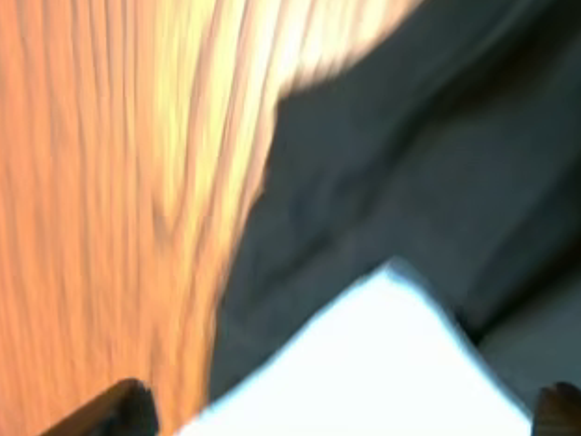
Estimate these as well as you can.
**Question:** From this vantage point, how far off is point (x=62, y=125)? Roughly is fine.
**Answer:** That's 22cm.

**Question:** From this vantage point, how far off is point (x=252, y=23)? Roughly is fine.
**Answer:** That's 18cm.

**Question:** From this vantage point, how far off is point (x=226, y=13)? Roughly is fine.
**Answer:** That's 18cm.

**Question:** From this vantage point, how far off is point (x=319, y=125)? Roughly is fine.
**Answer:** That's 19cm.

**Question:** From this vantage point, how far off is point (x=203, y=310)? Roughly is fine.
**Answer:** That's 24cm.

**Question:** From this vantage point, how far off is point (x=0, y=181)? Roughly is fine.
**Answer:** That's 24cm.

